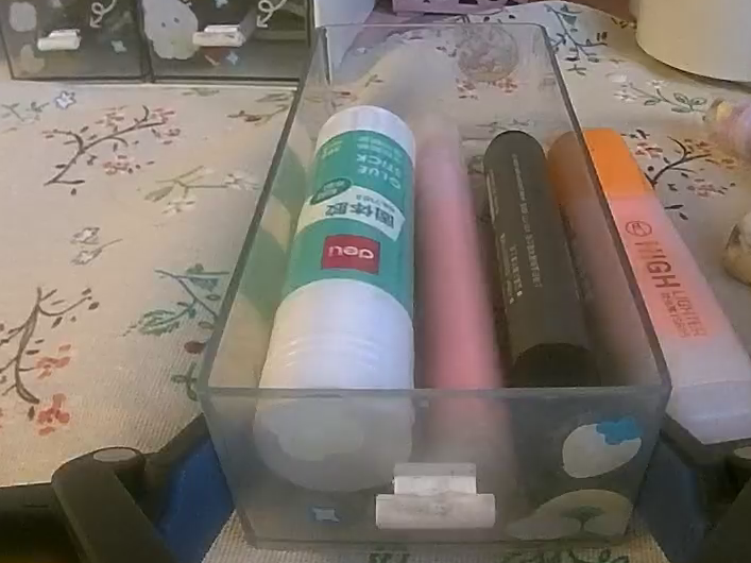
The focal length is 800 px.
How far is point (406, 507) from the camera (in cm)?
12.5
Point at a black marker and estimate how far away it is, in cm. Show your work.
Pixel: (533, 262)
Edges: (490, 268), (573, 254)
Size in pixels = sqrt((573 - 490)**2 + (268 - 254)**2) = 84 px
Real size ~ 1.9 cm
Depth = focal length * real size / size in pixels = 800 * 1.9 / 84 = 18.1 cm
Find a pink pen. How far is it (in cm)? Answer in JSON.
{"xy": [456, 262], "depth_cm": 18.4}
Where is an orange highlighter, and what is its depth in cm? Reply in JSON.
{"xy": [666, 285], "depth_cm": 17.6}
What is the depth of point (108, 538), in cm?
7.4
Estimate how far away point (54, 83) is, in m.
0.31
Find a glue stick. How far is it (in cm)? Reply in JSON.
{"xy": [353, 252], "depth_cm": 16.4}
